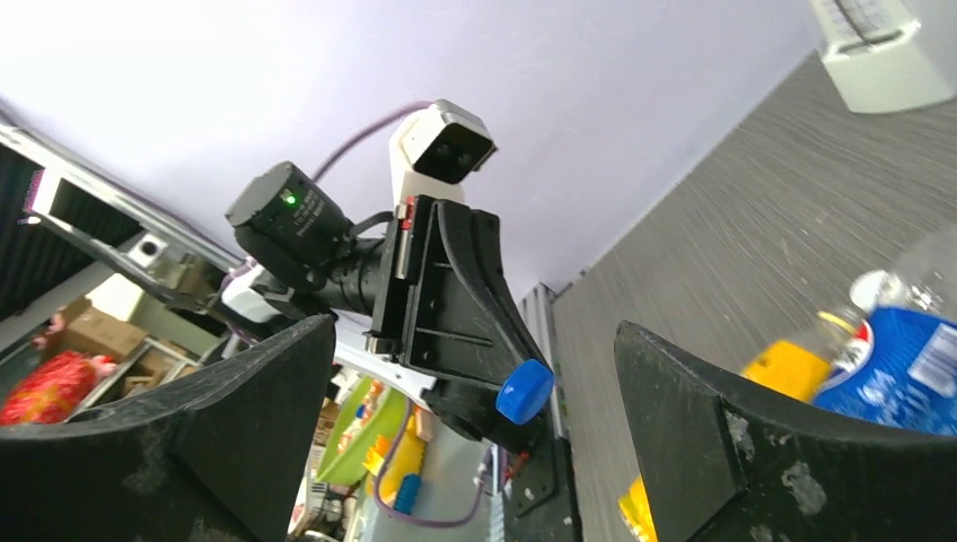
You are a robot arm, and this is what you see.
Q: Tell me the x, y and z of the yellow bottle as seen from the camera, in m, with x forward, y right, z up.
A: [0.329, 0.209, -0.064]
